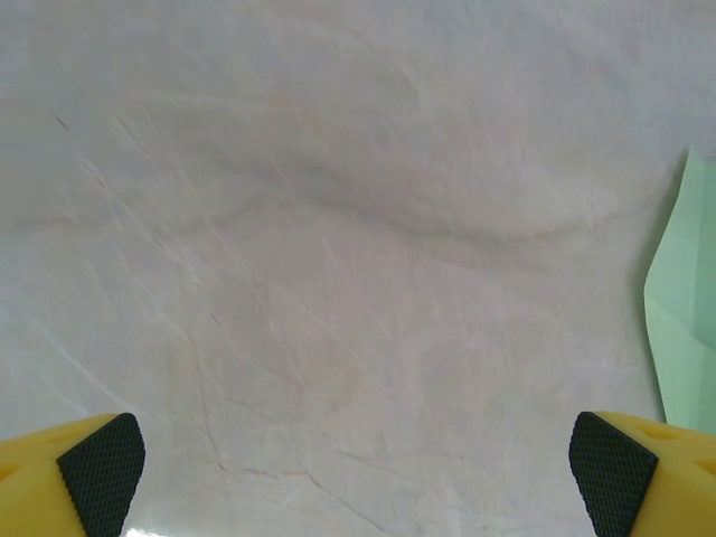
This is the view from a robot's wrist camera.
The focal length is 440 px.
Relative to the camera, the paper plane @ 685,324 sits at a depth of 24.5 cm.
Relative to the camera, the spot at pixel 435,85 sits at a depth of 21.7 cm.
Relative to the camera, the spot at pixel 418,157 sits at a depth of 21.2 cm.
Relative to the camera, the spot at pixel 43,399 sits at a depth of 16.6 cm.
